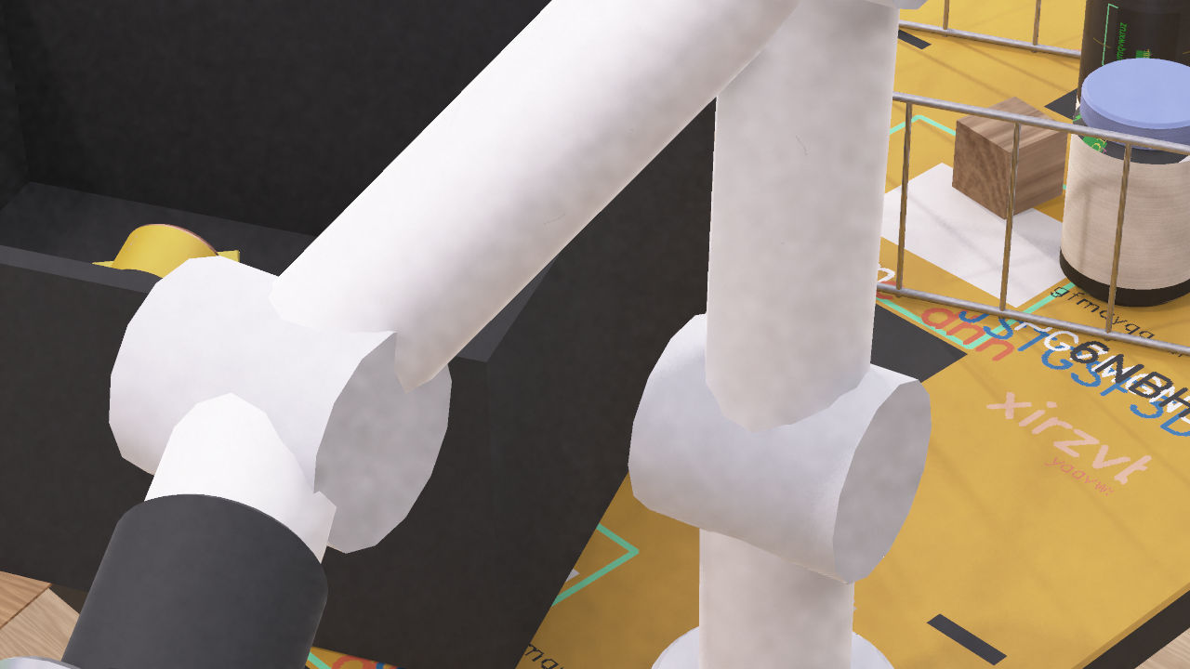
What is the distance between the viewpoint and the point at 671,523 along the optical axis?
1247 mm

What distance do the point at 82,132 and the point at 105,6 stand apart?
0.083m

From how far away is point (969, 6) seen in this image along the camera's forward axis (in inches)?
64.49

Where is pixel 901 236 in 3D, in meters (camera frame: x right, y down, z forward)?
(0.152, -0.049, 1.370)

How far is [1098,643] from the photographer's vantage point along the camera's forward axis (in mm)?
1176

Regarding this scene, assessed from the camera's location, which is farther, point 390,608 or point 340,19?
point 340,19

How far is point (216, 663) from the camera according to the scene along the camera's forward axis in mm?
830

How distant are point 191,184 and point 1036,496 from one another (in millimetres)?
478

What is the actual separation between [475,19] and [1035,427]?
1.082 feet

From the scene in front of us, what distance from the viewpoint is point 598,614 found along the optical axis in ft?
3.927

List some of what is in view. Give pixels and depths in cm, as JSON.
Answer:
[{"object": "block", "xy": [993, 160], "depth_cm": 143.8}]

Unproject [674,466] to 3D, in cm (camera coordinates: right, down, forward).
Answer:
(2.9, 4.9, 101.5)

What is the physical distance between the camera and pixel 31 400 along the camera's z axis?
3.798 ft

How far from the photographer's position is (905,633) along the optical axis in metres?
1.184

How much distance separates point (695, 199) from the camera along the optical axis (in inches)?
51.11

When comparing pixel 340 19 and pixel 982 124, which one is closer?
pixel 340 19

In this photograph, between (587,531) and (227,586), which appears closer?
(227,586)

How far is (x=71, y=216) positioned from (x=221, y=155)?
0.304 feet
